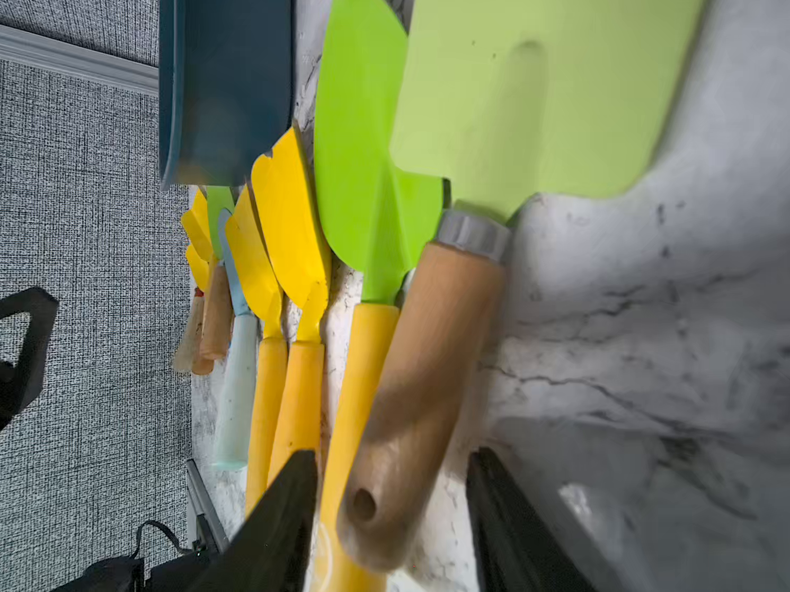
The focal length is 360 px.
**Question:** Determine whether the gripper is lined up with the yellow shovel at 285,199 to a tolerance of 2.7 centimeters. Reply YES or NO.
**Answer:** NO

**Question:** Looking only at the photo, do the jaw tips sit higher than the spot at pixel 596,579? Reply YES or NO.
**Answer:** YES.

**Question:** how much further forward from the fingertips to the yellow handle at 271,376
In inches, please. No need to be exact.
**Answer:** 4 inches more.

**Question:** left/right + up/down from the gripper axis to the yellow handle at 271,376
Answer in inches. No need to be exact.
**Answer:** The gripper should go 3 inches left and 3 inches down.

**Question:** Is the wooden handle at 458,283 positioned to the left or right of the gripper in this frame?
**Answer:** Right, no doubt.

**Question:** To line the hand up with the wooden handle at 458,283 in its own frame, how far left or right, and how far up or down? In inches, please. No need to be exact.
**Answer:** Shift 1 inch right and 2 inches up.

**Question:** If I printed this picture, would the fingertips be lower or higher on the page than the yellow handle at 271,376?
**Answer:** In the picture, the fingertips appear lower than the yellow handle at 271,376.

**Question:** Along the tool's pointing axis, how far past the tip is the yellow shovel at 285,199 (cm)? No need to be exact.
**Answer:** Around 12 centimeters to go.

